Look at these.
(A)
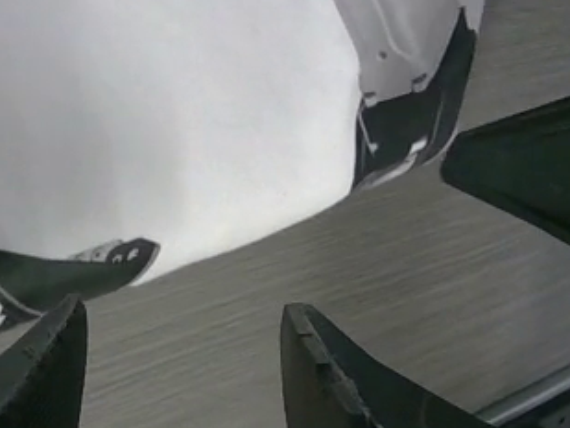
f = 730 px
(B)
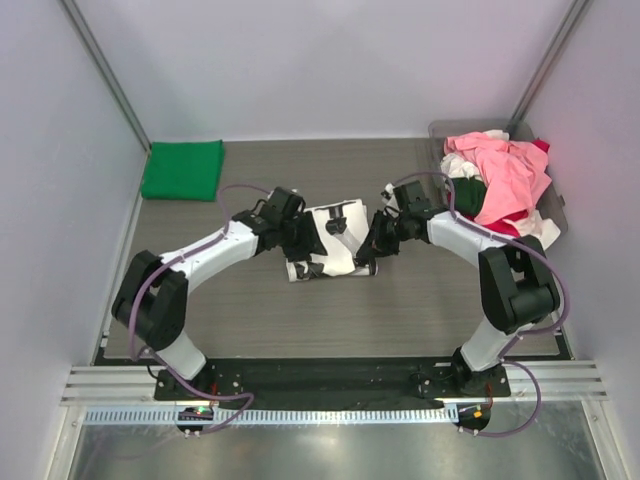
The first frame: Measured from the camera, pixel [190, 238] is 189 millimetres away.
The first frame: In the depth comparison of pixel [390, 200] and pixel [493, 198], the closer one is pixel [493, 198].
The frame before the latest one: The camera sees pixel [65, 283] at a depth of 164 millimetres.
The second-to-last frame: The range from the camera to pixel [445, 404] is 93 millimetres.
